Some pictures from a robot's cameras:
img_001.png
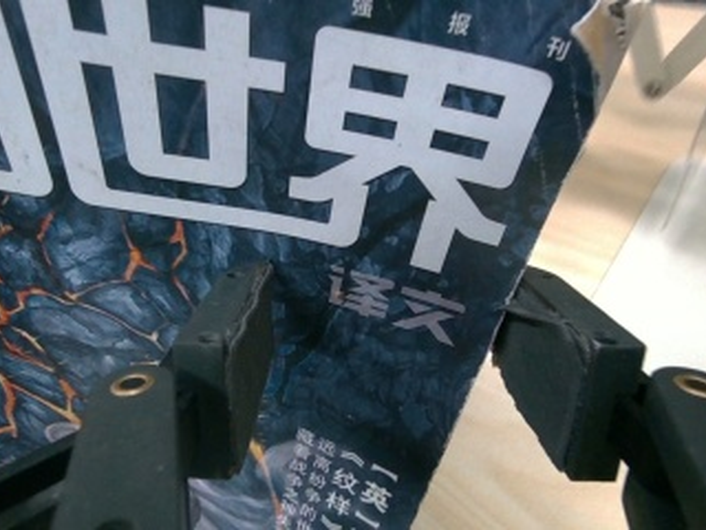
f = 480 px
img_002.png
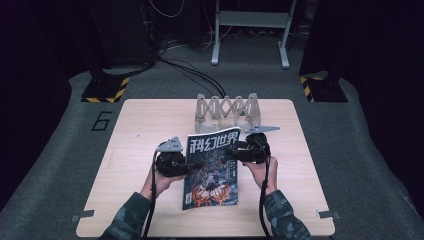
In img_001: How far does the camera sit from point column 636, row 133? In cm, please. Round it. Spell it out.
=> Twenty-nine centimetres
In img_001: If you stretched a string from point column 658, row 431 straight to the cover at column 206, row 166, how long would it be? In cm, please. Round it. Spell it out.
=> Eight centimetres
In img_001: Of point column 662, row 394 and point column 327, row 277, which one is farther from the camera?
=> Point column 327, row 277
